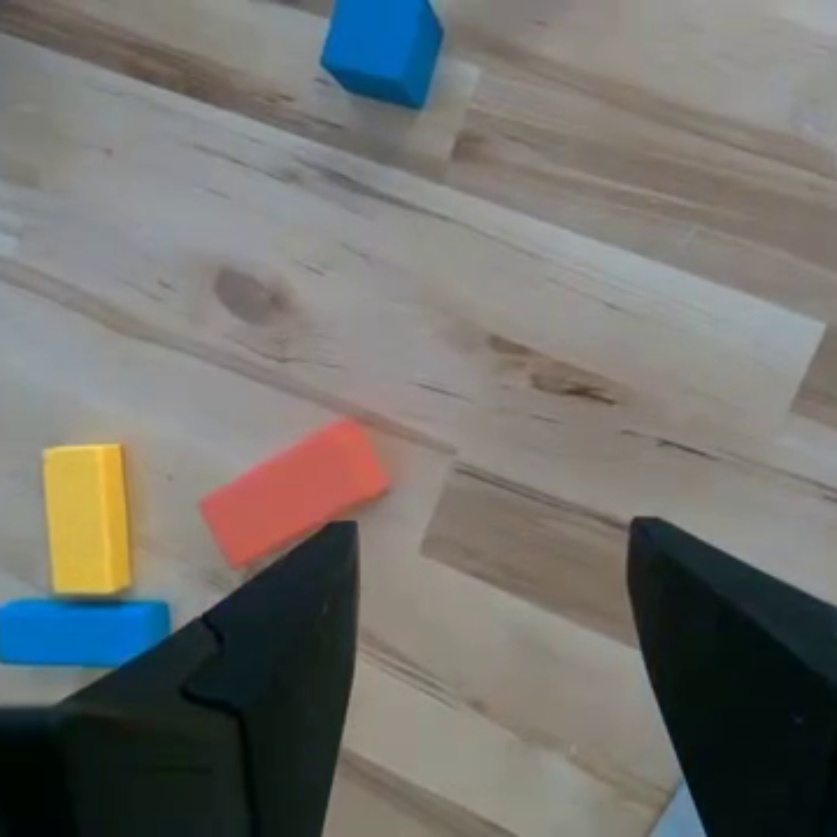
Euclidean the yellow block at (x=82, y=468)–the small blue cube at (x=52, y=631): 7.1 cm
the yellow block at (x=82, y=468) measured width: 3.1 cm
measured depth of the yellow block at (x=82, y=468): 30.3 cm
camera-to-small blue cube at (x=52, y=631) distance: 31.2 cm
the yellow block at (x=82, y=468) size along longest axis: 5.9 cm
